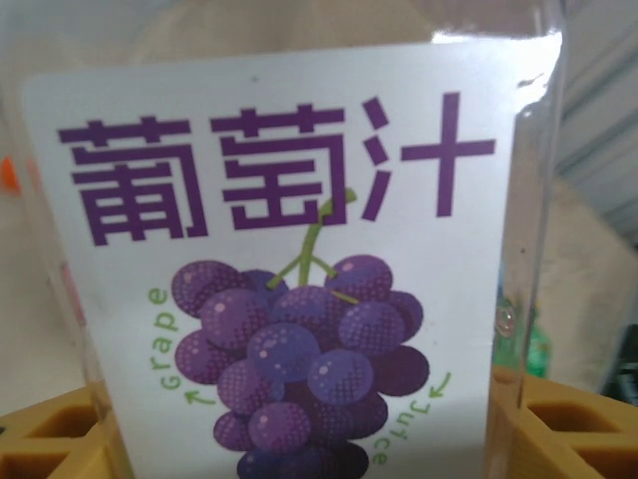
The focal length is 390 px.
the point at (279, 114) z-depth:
5 cm
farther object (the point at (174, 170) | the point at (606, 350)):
the point at (606, 350)
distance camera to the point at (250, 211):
5 cm
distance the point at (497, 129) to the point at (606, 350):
57 cm
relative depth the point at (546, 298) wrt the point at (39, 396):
22 cm
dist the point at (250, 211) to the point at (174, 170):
1 cm
